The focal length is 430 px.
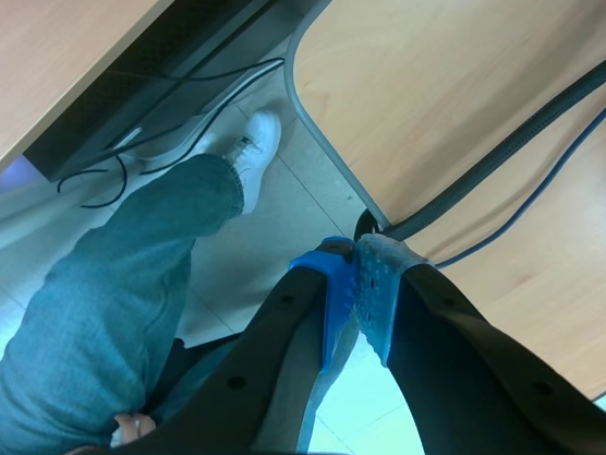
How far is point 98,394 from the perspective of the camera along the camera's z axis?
2.267ft

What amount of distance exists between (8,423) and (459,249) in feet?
2.41

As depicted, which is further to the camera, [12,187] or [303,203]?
[303,203]

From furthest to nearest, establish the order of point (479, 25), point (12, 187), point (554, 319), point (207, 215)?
point (207, 215) → point (12, 187) → point (554, 319) → point (479, 25)

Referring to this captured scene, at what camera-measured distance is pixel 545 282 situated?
1.289ft

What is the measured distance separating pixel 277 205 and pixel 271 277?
21.9 cm

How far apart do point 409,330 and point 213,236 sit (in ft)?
3.74

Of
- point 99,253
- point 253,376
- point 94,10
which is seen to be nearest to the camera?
point 253,376

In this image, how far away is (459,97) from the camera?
344 millimetres

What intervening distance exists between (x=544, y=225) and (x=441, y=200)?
0.349ft

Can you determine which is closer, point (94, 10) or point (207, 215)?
point (94, 10)

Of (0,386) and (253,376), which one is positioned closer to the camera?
(253,376)

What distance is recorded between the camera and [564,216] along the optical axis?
1.220 ft

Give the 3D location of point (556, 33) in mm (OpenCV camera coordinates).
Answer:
(195, -150, 325)

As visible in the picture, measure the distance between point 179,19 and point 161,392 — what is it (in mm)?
664

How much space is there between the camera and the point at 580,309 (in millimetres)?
401

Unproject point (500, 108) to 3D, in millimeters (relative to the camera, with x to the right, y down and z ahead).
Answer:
(161, -97, 345)

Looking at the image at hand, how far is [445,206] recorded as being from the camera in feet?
1.15

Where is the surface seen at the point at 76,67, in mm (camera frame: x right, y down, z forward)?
(-191, -136, 368)

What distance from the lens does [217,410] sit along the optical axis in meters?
0.06

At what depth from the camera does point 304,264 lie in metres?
0.11

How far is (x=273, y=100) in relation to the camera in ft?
3.54

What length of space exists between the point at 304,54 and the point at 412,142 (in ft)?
0.37
